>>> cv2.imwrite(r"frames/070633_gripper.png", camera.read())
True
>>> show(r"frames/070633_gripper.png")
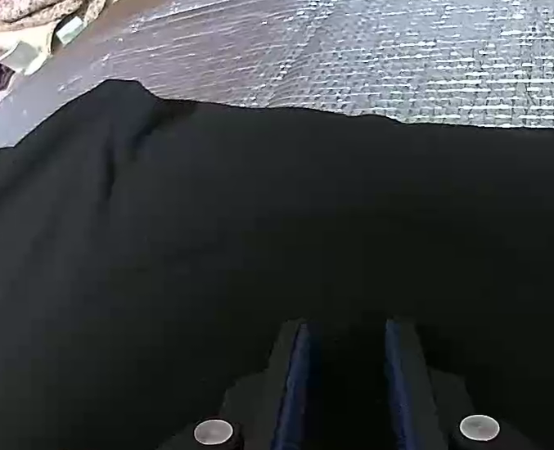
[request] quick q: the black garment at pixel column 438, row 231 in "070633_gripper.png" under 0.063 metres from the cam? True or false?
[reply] false
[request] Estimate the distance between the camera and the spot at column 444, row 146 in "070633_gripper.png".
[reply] Roughly 0.153 metres from the viewpoint.
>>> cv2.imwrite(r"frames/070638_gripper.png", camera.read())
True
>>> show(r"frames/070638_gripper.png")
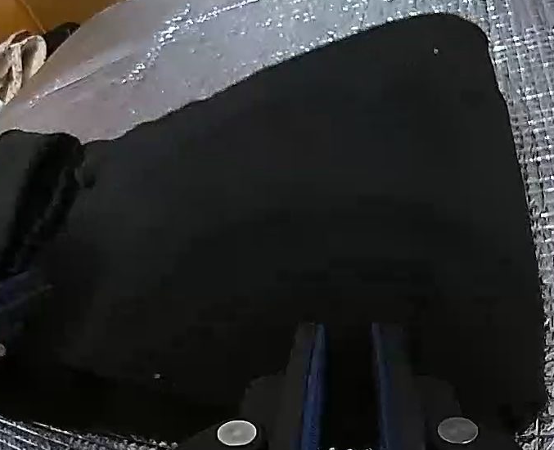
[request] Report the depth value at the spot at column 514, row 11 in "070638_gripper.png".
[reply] Depth: 0.225 metres.
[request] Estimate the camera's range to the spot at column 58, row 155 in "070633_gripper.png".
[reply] It's roughly 0.282 metres from the lens.
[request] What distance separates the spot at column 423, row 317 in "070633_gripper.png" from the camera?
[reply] The depth is 0.124 metres.
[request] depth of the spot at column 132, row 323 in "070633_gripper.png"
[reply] 0.173 metres from the camera.
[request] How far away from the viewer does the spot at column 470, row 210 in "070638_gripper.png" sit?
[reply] 0.146 metres, roughly.
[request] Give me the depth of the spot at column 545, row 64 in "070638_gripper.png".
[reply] Roughly 0.188 metres.
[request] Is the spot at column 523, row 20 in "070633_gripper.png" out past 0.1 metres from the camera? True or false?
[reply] true
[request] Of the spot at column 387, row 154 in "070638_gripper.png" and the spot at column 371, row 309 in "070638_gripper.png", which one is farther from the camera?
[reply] The spot at column 387, row 154 in "070638_gripper.png" sits farther back.
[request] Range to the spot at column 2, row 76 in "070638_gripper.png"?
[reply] Depth: 0.965 metres.
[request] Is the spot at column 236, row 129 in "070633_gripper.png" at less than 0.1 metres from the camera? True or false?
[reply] false
